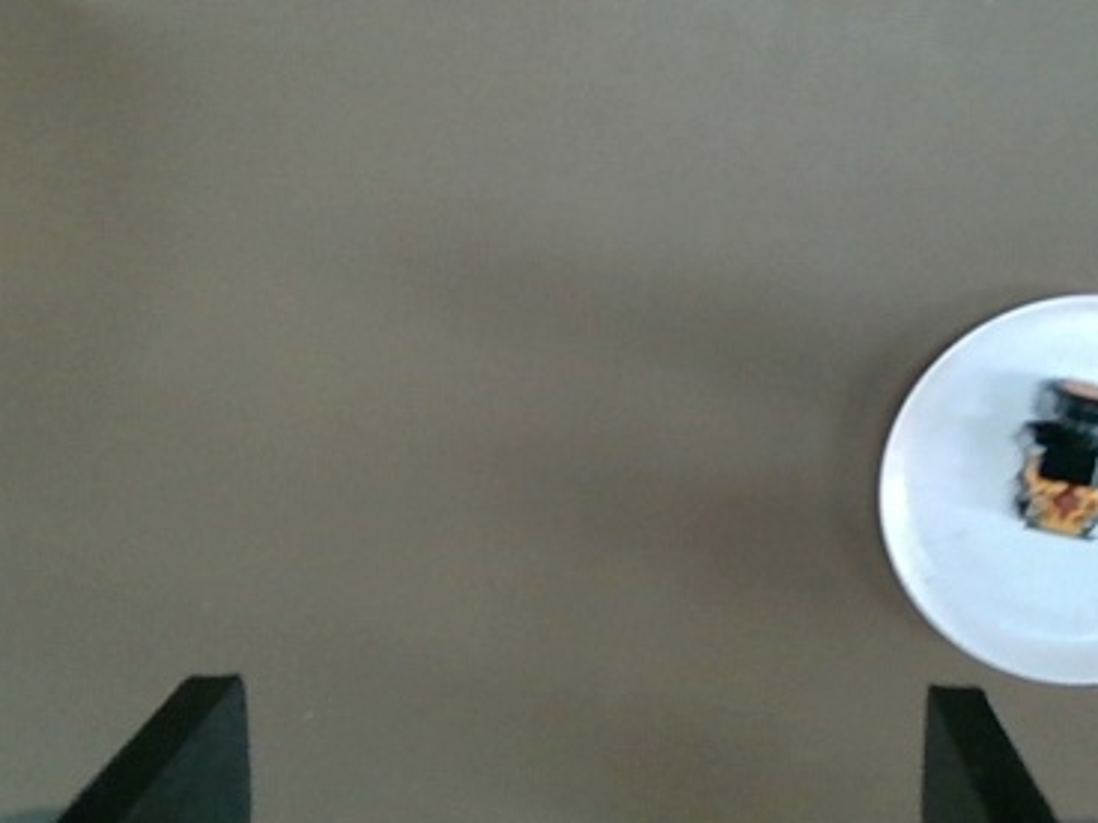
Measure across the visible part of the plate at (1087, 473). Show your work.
Physical size ≈ 18.8 cm
Opposite edges: (1087, 296), (1087, 681)
Size in pixels = 681 - 296 = 385 px
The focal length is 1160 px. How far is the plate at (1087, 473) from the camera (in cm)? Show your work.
Distance = focal length * physical size / size in pixels = 1160 * 18.8 / 385 = 56.6 cm
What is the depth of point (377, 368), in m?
0.576
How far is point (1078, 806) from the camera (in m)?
0.575
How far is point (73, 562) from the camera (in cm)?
60.8
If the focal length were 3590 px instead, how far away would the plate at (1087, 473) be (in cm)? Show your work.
Distance = focal length * physical size / size in pixels = 3590 * 18.8 / 385 = 175.3 cm
